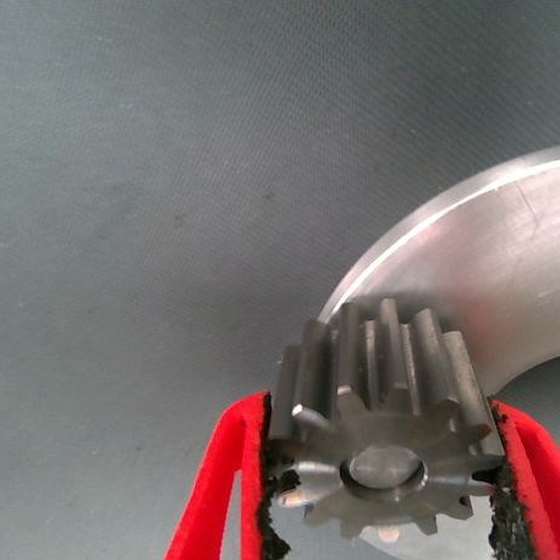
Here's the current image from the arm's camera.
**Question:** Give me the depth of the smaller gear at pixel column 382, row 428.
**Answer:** 7.9 cm.

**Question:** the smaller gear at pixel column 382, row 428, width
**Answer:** 3.7 cm.

